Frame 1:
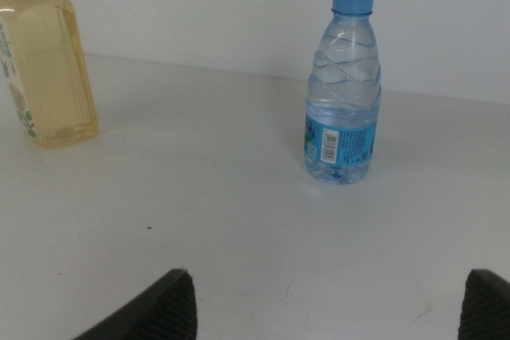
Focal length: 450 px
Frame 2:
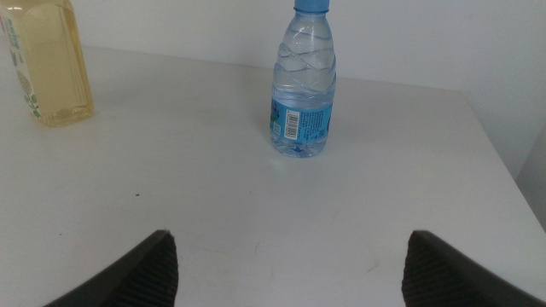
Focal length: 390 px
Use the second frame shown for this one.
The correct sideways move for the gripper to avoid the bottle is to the right.
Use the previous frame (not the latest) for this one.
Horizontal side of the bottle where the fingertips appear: right
